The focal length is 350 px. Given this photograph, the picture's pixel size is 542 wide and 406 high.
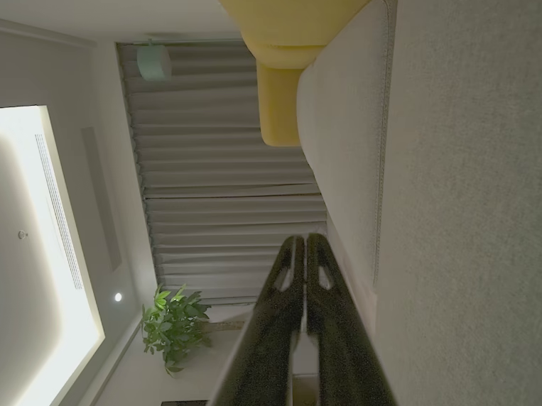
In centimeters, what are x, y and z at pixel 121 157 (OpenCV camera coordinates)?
(-157.3, -47.2, 387.3)

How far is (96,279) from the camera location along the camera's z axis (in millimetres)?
3591

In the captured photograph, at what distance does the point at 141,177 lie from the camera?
13.211 feet

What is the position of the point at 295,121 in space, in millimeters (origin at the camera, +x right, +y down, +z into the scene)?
(207, -659, 2880)

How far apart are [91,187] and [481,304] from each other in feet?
12.875

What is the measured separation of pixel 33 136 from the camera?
9.469ft

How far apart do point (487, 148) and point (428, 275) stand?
0.113 m

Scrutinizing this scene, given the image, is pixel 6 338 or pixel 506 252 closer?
pixel 506 252

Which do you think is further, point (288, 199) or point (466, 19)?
point (288, 199)

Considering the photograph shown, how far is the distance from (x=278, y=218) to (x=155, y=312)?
5.341 ft

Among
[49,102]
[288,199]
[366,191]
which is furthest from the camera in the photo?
[288,199]

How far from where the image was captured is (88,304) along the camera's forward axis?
338.2 cm

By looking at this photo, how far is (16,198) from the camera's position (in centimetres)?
272.0

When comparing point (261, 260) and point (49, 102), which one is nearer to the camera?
point (49, 102)

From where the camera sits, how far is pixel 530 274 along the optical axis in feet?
0.490

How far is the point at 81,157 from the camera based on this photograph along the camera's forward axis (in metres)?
3.477

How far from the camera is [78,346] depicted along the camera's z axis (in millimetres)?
3301

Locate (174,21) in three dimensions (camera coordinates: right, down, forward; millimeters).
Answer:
(-671, -1271, 2567)

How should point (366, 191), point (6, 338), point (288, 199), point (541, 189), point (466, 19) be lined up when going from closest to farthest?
point (541, 189) < point (466, 19) < point (366, 191) < point (6, 338) < point (288, 199)

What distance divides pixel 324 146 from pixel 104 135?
341.8 centimetres

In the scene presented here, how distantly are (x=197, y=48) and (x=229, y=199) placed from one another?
62.04 inches

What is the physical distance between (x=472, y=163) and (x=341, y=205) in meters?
0.595

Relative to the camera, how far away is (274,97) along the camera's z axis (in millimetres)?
2813
